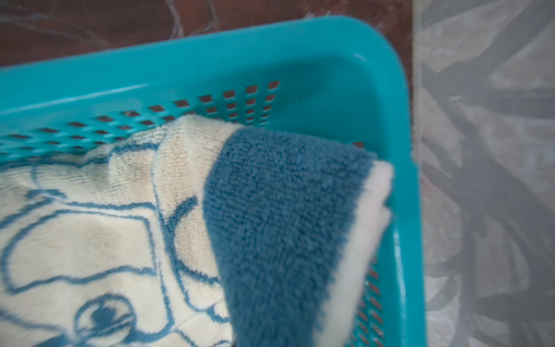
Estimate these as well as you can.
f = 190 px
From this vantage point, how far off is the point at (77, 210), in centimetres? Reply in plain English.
11.0 cm, roughly.
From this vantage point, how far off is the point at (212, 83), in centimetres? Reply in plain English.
7.2 cm, roughly.
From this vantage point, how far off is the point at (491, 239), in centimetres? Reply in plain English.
20.7 cm, roughly.
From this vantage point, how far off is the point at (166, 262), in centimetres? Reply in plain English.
11.9 cm, roughly.
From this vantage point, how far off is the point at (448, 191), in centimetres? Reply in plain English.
22.8 cm, roughly.
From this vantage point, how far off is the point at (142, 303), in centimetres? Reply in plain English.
12.8 cm, roughly.
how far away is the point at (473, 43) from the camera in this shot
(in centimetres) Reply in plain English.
About 19.3 cm.
